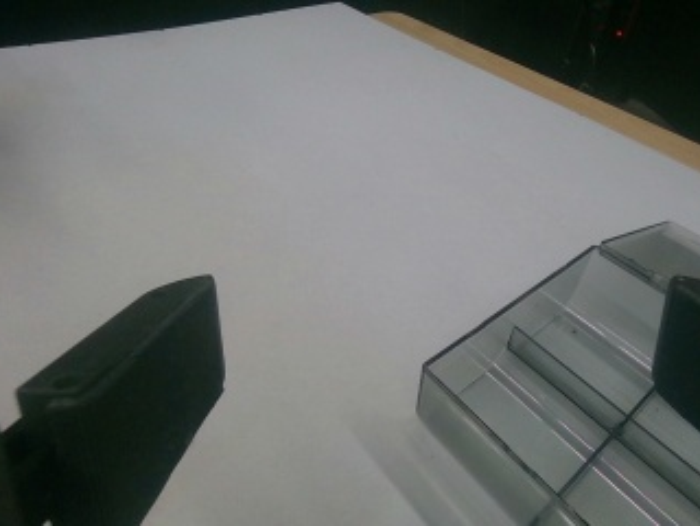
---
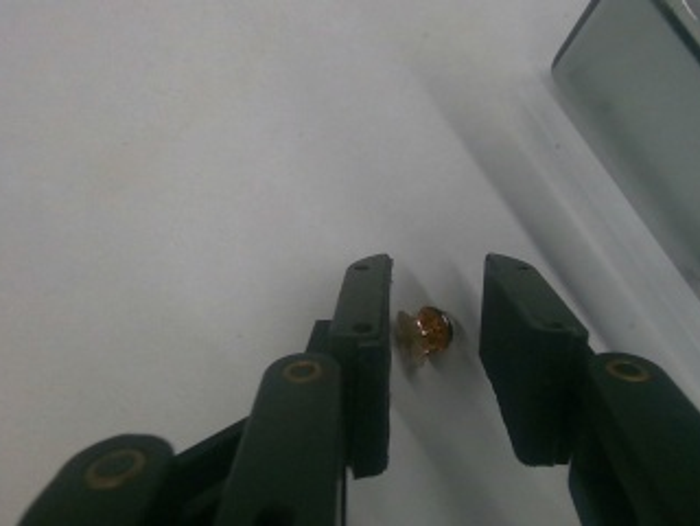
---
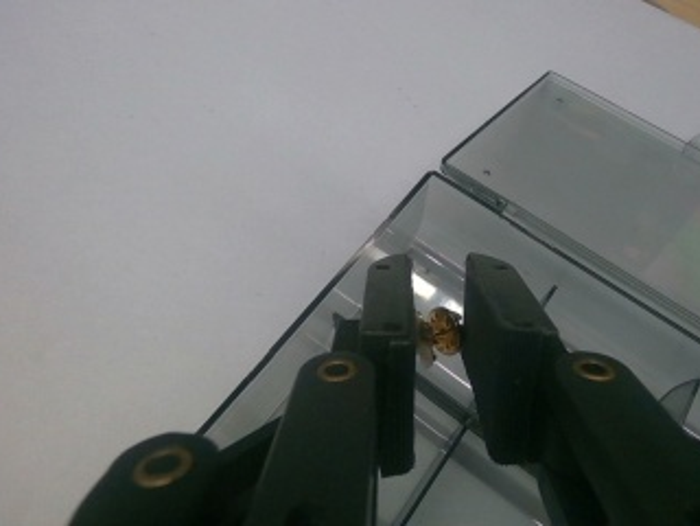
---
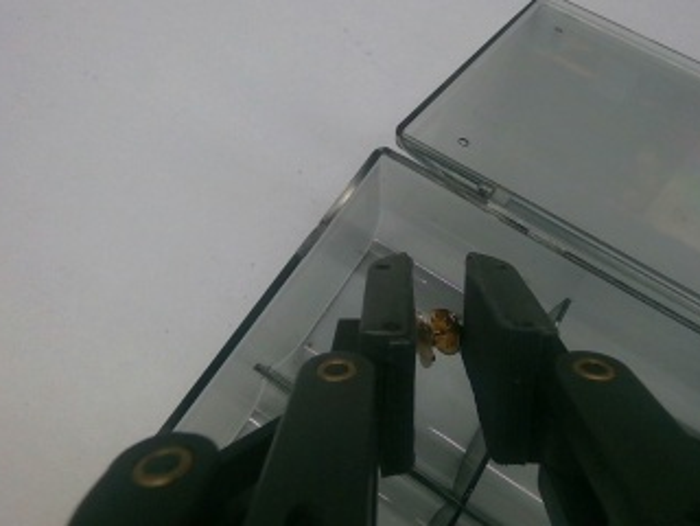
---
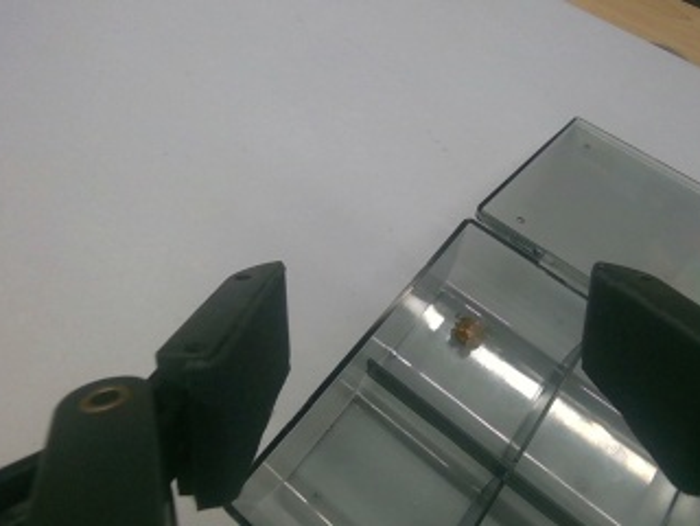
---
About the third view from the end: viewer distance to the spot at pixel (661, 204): 22 cm
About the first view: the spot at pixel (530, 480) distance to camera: 15 cm
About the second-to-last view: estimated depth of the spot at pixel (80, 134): 18 cm
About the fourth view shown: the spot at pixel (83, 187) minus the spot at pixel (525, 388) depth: 10 cm
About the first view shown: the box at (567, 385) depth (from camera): 21 cm
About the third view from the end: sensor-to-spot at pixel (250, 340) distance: 19 cm
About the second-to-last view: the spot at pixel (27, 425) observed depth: 14 cm
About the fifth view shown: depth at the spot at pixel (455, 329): 19 cm
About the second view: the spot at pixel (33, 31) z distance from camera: 12 cm
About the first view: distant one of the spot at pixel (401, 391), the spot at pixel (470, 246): The spot at pixel (470, 246)
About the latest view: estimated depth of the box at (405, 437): 18 cm
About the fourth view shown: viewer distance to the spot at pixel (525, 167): 17 cm
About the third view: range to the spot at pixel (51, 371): 19 cm
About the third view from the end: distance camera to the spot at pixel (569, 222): 21 cm
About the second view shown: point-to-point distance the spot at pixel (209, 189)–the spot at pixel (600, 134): 10 cm
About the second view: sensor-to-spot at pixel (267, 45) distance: 12 cm
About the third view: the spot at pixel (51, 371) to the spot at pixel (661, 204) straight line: 27 cm
